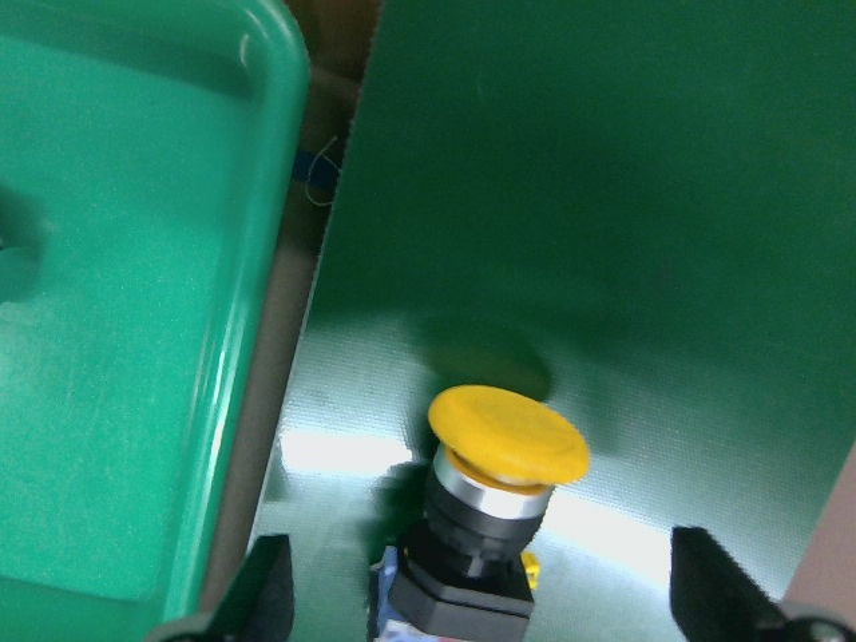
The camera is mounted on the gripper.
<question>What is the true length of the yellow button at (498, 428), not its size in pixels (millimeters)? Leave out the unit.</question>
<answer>40</answer>
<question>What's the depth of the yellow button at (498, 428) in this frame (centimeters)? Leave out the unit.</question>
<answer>14.3</answer>
